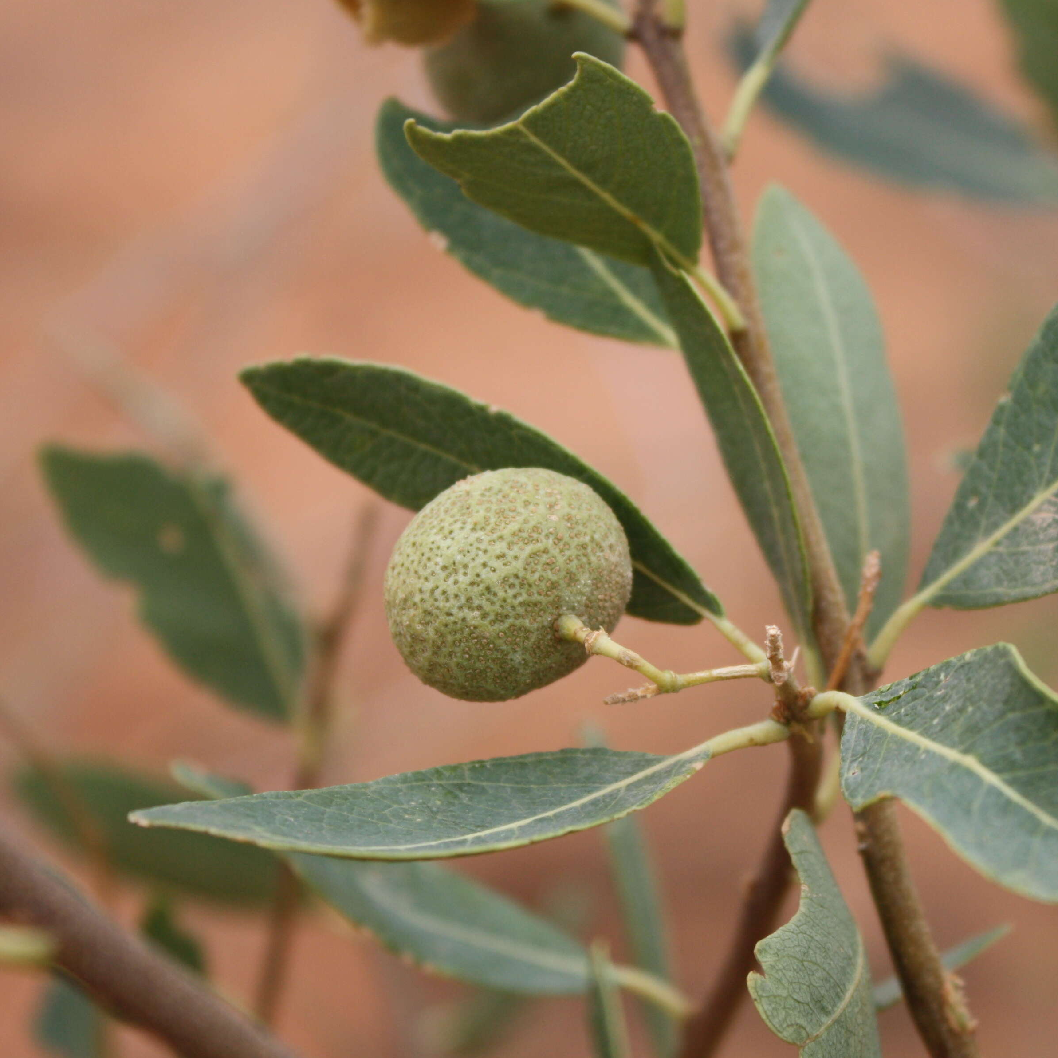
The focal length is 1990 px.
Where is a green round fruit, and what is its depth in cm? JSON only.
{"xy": [505, 582], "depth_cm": 15.7}
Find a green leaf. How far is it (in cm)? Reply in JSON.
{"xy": [445, 803], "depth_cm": 15.4}
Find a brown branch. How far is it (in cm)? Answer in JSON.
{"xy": [738, 951], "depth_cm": 18.1}
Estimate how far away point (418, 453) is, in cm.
17.3
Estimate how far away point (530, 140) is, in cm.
15.7
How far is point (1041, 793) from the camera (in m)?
0.14
